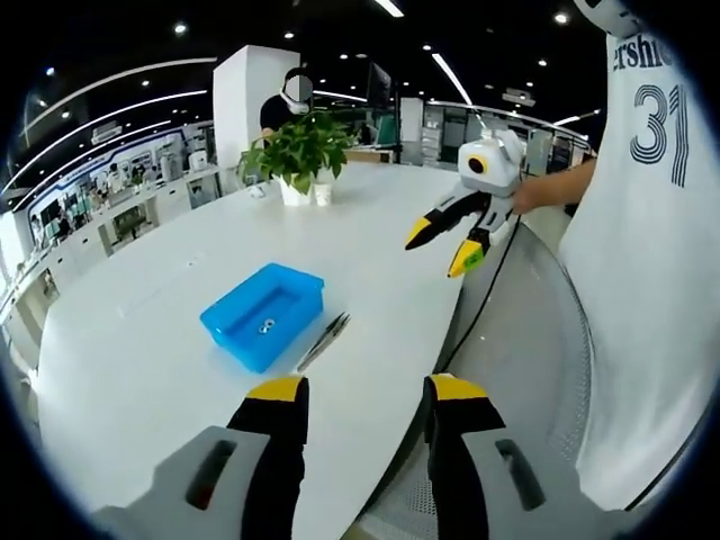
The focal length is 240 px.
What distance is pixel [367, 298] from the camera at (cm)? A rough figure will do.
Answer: It's 40 centimetres away.
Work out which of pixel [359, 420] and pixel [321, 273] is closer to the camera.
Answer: That would be pixel [359, 420].
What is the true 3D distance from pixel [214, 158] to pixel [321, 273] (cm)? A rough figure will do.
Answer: About 469 centimetres, straight-line.
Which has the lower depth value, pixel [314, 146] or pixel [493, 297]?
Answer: Pixel [493, 297] is closer.
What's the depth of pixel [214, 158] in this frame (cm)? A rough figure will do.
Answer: I'd estimate 352 centimetres.
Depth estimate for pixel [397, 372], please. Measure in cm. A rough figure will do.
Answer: Around 28 centimetres.
